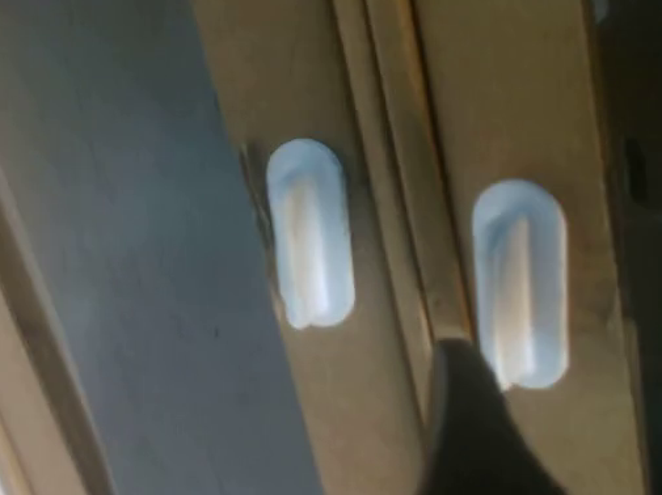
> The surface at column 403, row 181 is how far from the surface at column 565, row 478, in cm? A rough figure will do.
About 6 centimetres
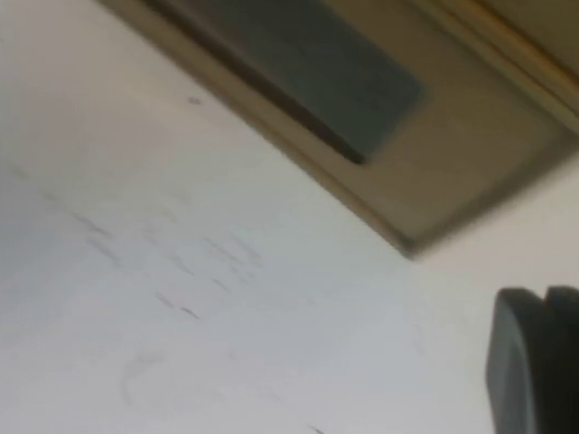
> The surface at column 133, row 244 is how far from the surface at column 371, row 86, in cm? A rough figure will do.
About 13 centimetres
